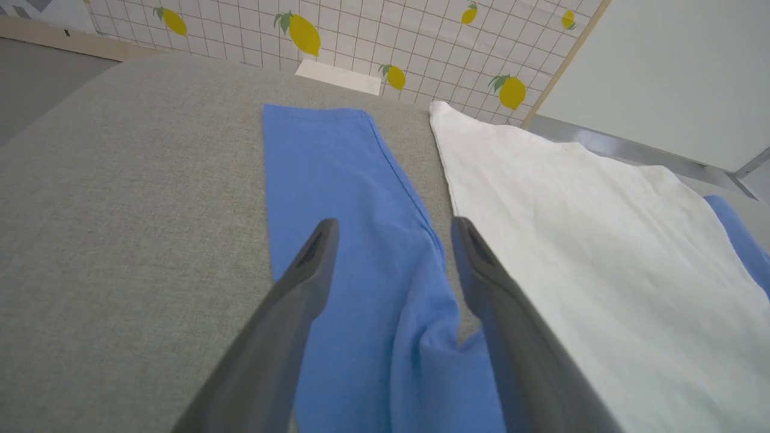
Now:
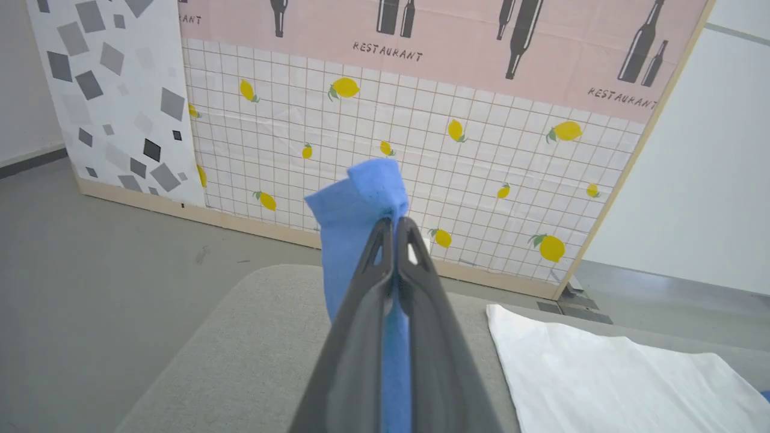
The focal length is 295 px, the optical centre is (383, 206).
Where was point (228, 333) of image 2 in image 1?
[74, 108]
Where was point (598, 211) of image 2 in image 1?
[569, 49]
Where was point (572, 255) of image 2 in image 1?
[532, 102]
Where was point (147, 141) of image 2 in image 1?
out of view
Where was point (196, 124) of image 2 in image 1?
out of view
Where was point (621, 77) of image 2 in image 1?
out of view
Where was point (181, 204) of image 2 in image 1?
[65, 31]
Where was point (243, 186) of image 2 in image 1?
[138, 1]
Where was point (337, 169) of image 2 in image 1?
out of view
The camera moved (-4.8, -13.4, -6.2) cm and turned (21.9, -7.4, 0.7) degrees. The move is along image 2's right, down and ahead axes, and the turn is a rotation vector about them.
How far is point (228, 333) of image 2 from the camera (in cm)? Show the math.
In image 1: (74, 108)
Lens distortion: too large to triangulate
Depth ≈ 35.3 cm
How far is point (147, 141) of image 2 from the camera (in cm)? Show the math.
In image 1: out of view, so can't triangulate
Depth ≈ 94.7 cm
